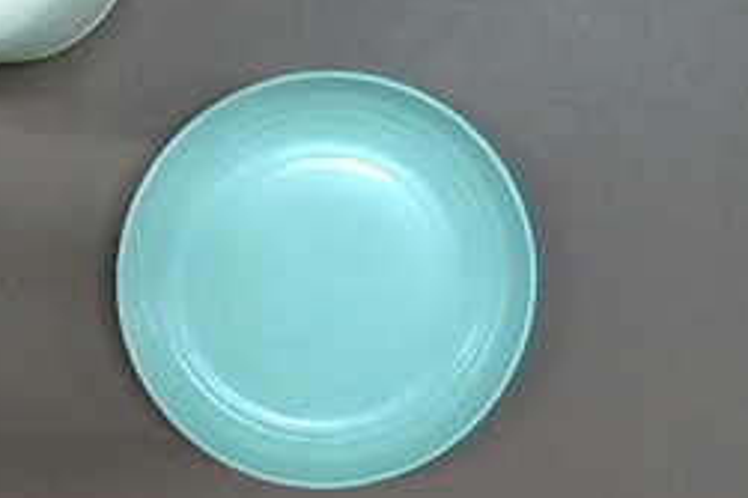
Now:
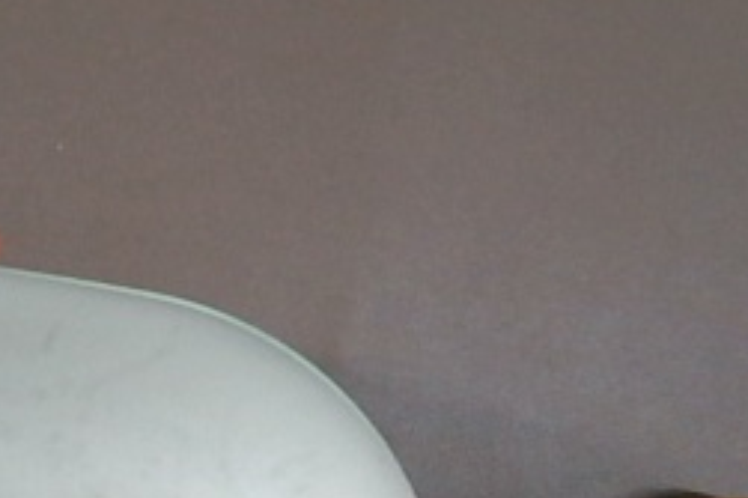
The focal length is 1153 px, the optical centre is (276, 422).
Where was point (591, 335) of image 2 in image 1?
out of view
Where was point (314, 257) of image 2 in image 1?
out of view
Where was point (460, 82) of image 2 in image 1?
out of view
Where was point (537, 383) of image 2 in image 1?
out of view
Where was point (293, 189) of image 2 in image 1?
out of view
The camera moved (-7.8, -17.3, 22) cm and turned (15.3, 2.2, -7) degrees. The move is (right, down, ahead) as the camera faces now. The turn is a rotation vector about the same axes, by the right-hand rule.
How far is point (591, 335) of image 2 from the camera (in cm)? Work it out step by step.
In image 1: out of view, so can't triangulate
Depth by eye ≈ 34.5 cm
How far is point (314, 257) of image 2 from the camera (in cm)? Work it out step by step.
In image 1: out of view, so can't triangulate
Depth by eye ≈ 34.3 cm
